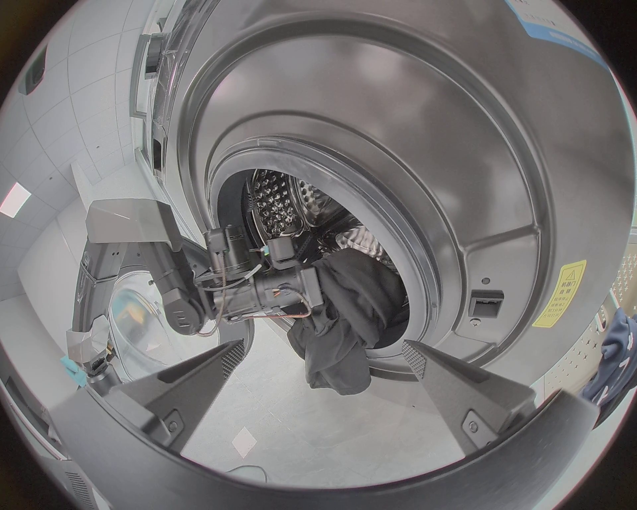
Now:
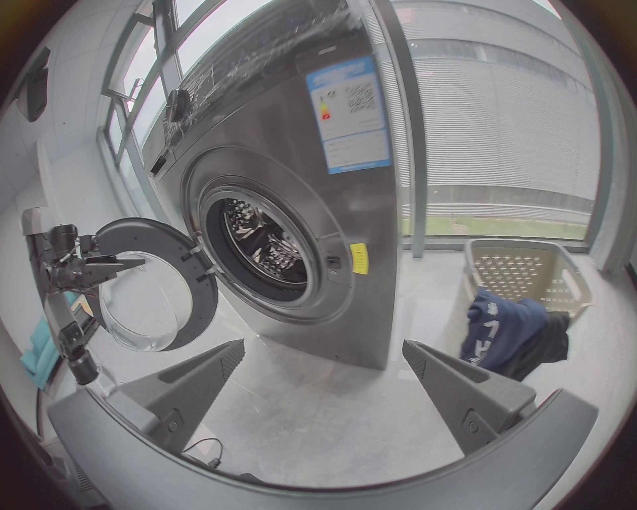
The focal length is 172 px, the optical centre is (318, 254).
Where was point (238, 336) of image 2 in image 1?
[283, 361]
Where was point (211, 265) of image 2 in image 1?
hidden
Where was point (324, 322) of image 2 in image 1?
[412, 380]
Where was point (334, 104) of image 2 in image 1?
out of view
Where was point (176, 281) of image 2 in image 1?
hidden
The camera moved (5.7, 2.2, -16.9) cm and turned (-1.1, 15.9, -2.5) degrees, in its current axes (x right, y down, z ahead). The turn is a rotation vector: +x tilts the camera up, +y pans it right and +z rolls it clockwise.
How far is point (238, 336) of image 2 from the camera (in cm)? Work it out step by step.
In image 1: (283, 361)
Lens distortion: too large to triangulate
Depth ≈ 75.6 cm
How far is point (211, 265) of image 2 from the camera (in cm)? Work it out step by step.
In image 1: hidden, so can't triangulate
Depth ≈ 47.0 cm
